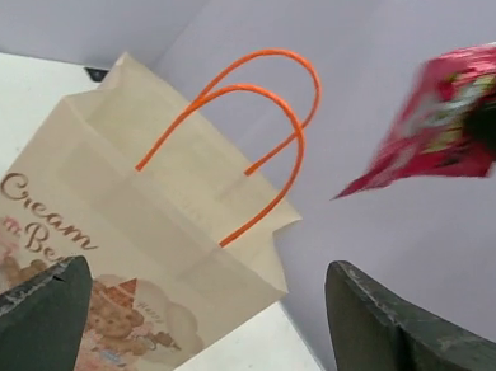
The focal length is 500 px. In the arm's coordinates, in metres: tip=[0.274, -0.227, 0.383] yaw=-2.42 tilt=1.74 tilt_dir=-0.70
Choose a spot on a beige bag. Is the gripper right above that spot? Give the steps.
Beige bag: pixel (172, 234)
Going straight down, the gripper lands: below the picture
Gap right in the picture: about 0.052 m
Gap up in the picture: about 0.154 m
Picture right, in the arm's axes = (cos(yaw), sin(yaw)) = (cos(-2.42), sin(-2.42)) = (-0.751, -0.661)
Picture up, in the arm's axes = (-sin(yaw), cos(yaw)) = (0.661, -0.751)
Move = gap right * picture right + gap up * picture up = 0.052 * (-0.751, -0.661) + 0.154 * (0.661, -0.751) = (0.063, -0.150) m
New position = tip + move = (0.274, -0.227) + (0.063, -0.150) = (0.337, -0.377) m
Length of the move = sqrt(0.063^2 + (-0.150)^2) = 0.163 m
Lined up (within 0.02 m)? 0.163 >= 0.02, so no
